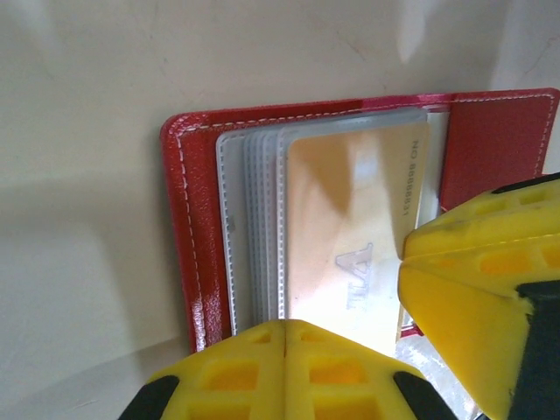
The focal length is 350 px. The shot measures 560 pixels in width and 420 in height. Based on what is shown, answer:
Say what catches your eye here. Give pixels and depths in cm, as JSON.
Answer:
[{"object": "yellow-orange credit card", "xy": [350, 219], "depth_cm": 9.6}, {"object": "card holder", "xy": [188, 227], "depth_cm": 7.8}]

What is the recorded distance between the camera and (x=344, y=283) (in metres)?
0.103

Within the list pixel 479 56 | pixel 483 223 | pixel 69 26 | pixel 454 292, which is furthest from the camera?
pixel 479 56

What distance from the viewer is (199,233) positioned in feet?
0.261

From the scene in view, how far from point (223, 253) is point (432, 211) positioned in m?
0.087

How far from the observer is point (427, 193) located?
126 millimetres

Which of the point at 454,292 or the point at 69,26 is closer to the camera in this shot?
the point at 69,26

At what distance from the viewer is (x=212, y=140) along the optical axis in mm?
74

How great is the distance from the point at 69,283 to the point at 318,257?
0.060 m

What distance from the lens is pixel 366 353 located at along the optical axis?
0.071 metres

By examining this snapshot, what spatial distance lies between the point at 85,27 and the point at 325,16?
57mm

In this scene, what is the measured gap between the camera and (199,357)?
70 millimetres

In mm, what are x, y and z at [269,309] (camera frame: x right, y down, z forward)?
(-3, 27, 92)

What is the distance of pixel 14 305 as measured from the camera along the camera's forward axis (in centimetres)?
6.9

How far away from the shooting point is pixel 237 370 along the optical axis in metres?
0.072

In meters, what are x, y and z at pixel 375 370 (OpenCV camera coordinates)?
(0.018, 0.030, 0.064)

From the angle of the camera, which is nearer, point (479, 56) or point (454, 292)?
point (454, 292)
